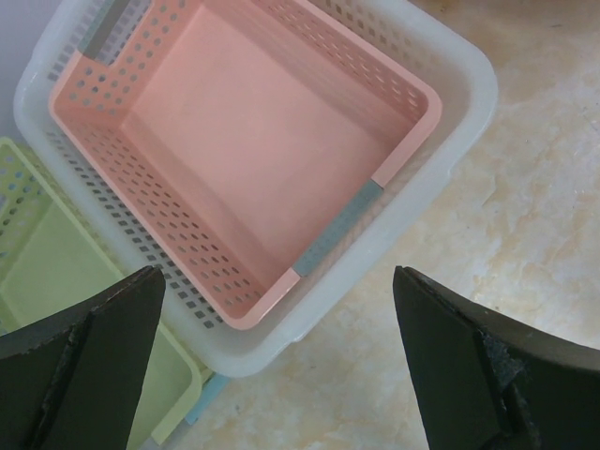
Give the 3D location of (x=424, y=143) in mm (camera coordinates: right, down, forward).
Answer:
(75, -49, 251)

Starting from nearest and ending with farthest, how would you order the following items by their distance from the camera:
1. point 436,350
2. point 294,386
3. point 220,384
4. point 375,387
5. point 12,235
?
point 436,350, point 220,384, point 375,387, point 294,386, point 12,235

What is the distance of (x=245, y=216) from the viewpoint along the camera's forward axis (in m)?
0.38

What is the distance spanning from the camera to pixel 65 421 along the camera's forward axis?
0.259 feet

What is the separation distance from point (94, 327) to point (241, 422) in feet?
1.10

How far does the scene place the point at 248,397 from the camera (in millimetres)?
382

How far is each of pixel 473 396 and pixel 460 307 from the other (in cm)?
2.1

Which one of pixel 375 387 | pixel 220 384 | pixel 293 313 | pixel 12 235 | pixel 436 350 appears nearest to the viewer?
pixel 436 350

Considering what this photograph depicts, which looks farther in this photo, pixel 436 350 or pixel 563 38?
pixel 563 38

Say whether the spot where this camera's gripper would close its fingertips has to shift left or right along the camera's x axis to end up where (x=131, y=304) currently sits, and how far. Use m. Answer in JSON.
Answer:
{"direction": "left", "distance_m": 0.040}

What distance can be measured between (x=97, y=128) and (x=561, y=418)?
0.44 metres

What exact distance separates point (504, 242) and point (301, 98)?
8.20 inches

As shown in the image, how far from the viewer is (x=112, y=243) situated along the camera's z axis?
0.31m

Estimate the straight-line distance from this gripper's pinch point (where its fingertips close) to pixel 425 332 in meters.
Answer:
0.06

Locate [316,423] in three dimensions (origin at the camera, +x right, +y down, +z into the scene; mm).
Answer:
(14, 176, 359)

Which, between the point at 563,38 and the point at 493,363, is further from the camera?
the point at 563,38

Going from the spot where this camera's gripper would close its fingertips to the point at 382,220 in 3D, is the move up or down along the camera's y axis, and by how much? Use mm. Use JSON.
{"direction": "up", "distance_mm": 22}

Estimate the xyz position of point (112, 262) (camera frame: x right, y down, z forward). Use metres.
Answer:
(-0.142, 0.028, 0.297)

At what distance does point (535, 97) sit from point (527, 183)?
2.57 inches

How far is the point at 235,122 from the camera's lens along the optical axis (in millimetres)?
392

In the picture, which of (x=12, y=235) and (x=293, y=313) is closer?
(x=293, y=313)

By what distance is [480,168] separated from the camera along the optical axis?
326 millimetres

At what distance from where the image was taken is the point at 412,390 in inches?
13.15

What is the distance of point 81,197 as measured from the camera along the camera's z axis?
0.33 metres

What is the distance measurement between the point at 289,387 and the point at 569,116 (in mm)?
315

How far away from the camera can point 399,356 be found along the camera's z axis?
339 millimetres

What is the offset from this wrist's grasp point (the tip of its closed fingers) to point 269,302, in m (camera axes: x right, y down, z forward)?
(-0.013, 0.034, 0.130)
